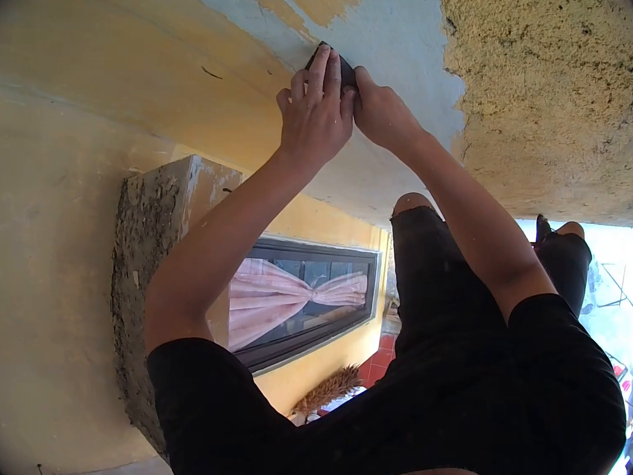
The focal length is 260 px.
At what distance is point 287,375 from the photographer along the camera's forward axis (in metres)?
1.087

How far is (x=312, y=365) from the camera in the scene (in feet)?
4.233

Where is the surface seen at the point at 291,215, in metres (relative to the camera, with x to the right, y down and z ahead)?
(-0.105, -0.093, 1.069)

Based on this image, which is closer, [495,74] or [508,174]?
[495,74]

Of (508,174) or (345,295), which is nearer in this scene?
(508,174)

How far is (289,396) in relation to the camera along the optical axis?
108.5 centimetres

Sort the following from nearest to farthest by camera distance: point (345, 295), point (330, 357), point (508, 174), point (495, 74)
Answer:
point (495, 74), point (508, 174), point (330, 357), point (345, 295)

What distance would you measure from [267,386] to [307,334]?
486 millimetres

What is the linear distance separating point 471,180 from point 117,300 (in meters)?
0.721

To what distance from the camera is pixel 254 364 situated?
94.5 centimetres

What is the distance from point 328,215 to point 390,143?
1.054 meters

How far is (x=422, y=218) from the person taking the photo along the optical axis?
53.7 centimetres

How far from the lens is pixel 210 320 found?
36.9cm

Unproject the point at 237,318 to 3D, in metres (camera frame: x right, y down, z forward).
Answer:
(-0.332, 0.344, 1.015)

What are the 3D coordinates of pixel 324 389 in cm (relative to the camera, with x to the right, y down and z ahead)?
(4.5, 86.6, 128.2)

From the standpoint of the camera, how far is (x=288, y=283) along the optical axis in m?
1.291

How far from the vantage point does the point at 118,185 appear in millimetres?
457

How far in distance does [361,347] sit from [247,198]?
189.7 cm

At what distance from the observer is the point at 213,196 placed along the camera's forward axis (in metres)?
0.369

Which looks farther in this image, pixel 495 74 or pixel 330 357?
pixel 330 357

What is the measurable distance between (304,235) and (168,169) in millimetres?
864

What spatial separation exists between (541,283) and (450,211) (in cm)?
15.2

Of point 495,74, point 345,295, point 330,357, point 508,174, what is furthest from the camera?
point 345,295
